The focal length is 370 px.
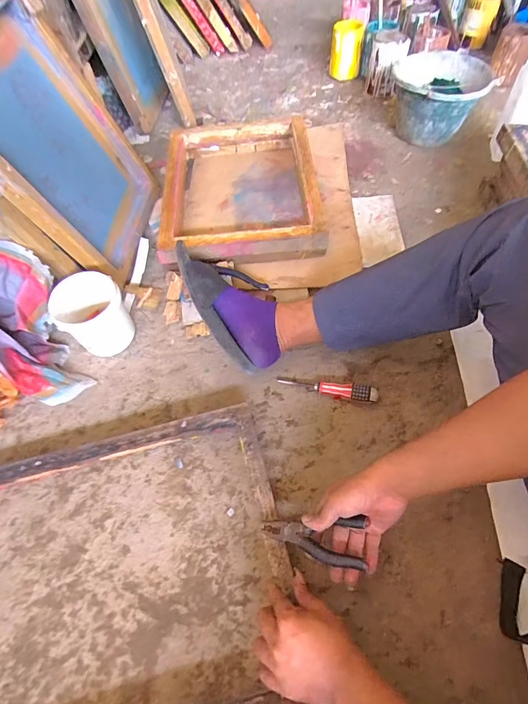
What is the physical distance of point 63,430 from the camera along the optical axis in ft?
2.17

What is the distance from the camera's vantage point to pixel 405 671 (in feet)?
1.54

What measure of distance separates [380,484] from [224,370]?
0.36m

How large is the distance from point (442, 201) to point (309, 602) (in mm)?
882

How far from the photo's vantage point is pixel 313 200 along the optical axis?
80.1 centimetres

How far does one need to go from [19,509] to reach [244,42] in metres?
1.54

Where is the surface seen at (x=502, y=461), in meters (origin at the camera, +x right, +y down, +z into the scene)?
(0.254, 0.116, 0.399)

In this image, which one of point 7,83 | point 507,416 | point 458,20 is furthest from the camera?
point 458,20

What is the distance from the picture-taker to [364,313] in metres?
0.60

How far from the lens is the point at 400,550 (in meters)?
0.54

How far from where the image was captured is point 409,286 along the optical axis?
56.1cm

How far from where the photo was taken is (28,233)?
2.181 feet

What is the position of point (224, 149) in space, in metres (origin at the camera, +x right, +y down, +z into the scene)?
(-0.104, -0.535, 0.990)

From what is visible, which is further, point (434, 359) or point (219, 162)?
point (219, 162)

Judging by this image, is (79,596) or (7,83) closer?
(79,596)

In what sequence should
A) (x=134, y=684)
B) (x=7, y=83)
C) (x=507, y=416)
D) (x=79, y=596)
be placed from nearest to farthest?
(x=507, y=416) → (x=134, y=684) → (x=79, y=596) → (x=7, y=83)

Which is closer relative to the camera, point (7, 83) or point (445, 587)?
point (445, 587)

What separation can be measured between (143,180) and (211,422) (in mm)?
629

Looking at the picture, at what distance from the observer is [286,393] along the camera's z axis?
0.68 metres

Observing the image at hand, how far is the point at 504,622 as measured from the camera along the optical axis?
43.3 centimetres

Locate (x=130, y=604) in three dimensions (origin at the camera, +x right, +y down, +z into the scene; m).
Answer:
(-0.189, 0.356, 0.527)

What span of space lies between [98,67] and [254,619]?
1.26m

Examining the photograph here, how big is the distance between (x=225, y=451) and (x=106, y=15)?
1.07m
